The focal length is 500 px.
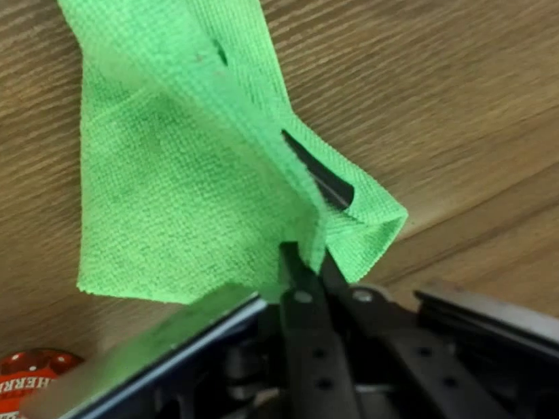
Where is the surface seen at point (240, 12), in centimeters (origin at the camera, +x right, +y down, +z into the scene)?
(-1.6, -7.9, 20.2)

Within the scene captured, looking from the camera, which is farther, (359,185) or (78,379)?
(359,185)

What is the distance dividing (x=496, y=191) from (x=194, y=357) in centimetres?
23.2

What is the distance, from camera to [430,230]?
28.5cm

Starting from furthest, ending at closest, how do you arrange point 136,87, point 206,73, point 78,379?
1. point 136,87
2. point 206,73
3. point 78,379

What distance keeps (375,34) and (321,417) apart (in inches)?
7.72

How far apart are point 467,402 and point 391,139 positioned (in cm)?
18.7

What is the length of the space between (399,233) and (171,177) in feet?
0.445

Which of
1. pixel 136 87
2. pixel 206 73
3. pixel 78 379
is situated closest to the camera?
pixel 78 379

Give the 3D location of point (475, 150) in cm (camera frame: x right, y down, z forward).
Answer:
(10.0, -3.0, 27.1)

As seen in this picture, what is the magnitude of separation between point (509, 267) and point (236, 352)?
0.245m

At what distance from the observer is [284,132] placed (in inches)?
8.61

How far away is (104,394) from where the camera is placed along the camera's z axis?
0.086 metres

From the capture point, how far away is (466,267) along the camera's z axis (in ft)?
0.988

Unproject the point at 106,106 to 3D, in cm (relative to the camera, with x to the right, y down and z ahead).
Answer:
(-6.9, -4.1, 19.3)

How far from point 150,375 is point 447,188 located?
0.220 meters

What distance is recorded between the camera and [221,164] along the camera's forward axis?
0.657 feet

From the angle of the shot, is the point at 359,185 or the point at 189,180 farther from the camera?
the point at 359,185

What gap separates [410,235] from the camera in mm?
282

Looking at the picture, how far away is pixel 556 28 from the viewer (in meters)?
0.257

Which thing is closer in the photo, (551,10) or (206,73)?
(206,73)

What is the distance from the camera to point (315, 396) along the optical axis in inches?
3.29

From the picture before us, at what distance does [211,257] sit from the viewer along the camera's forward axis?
0.215 metres
